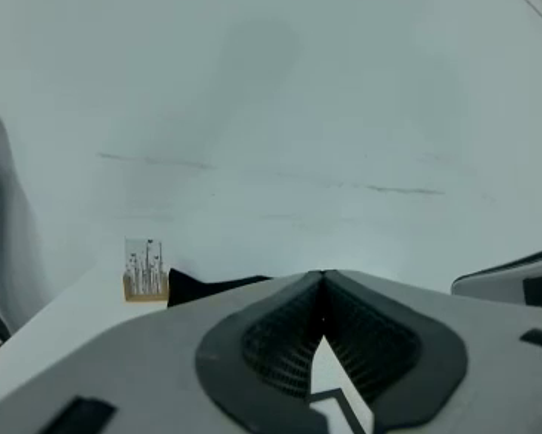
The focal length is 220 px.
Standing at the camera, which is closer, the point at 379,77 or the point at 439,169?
the point at 379,77

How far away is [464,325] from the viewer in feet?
0.177

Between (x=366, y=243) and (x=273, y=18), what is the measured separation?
69.7 centimetres

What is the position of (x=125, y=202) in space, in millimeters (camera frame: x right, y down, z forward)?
(-390, -24, 573)

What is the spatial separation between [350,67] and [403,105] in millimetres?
202

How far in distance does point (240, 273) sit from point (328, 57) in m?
0.639

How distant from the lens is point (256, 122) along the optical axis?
528mm

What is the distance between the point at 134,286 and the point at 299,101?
2.017 ft

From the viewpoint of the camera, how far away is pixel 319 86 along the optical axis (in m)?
0.505

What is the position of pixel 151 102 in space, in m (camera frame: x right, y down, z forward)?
(-0.316, -0.271, 0.506)

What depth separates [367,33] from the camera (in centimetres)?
45.8

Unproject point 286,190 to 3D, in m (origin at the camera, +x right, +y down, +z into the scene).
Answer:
(0.039, -0.068, 0.581)

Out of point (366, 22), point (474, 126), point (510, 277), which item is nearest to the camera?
point (510, 277)

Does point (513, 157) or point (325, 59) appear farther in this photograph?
point (513, 157)

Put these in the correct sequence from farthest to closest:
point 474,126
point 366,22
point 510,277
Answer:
point 474,126 → point 366,22 → point 510,277

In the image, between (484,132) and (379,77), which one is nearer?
(379,77)

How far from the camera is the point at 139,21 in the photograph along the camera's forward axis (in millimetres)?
436

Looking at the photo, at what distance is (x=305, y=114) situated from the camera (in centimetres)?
52.6

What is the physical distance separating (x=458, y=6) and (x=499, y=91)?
15.39 inches

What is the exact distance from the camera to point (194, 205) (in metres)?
0.582

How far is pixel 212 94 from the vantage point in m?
0.505

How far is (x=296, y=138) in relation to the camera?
0.543 m

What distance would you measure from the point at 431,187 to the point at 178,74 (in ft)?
2.675
